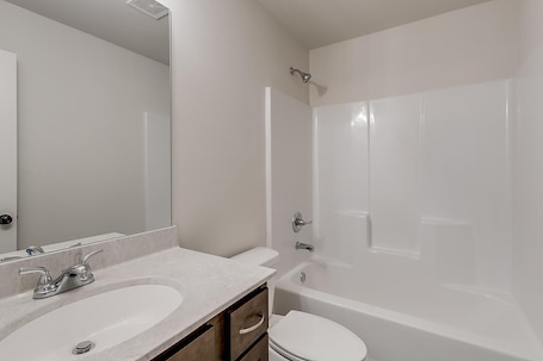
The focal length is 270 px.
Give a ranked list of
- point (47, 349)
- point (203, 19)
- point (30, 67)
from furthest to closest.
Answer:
1. point (203, 19)
2. point (30, 67)
3. point (47, 349)

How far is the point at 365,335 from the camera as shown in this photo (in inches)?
58.9

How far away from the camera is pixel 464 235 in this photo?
6.21ft

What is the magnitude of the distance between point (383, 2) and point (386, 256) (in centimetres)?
183

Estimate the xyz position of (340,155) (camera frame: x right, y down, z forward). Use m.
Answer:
(0.59, -0.22, 2.34)

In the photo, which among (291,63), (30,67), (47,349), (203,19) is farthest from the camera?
(291,63)

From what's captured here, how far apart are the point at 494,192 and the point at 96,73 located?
2346 millimetres

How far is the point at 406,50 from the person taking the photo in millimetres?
2081

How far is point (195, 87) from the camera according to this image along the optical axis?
131 centimetres

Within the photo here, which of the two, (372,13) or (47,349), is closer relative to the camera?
(47,349)

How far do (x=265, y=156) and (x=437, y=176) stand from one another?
49.5 inches

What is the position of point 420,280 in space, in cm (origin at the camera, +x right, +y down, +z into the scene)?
(108, 73, 201)

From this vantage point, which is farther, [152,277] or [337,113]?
[337,113]

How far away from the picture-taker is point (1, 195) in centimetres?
74

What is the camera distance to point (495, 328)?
62.8 inches

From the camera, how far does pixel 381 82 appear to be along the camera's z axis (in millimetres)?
2183

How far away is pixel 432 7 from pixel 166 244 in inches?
89.7

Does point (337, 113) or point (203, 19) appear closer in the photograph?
point (203, 19)

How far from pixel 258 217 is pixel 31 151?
123 cm

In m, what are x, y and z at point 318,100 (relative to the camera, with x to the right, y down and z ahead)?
(0.42, -0.74, 2.47)

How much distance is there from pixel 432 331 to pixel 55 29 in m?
2.00

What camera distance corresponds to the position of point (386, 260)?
2129 millimetres

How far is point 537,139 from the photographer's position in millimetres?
1357
